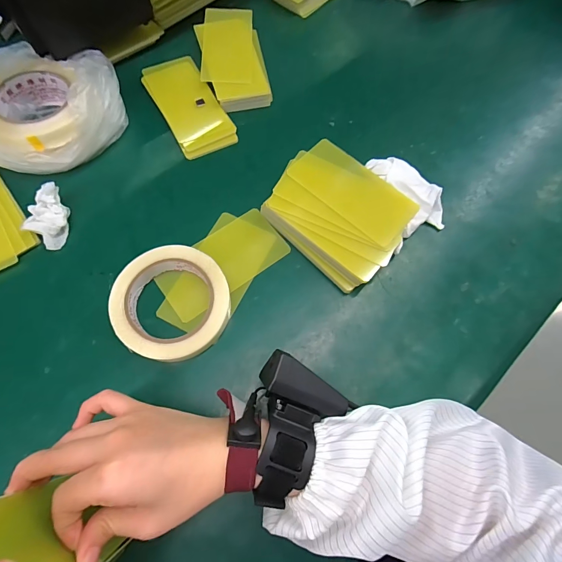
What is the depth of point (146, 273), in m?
0.316
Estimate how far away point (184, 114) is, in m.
0.423
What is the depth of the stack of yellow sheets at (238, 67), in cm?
45.3
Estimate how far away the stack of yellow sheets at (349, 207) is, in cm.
37.1
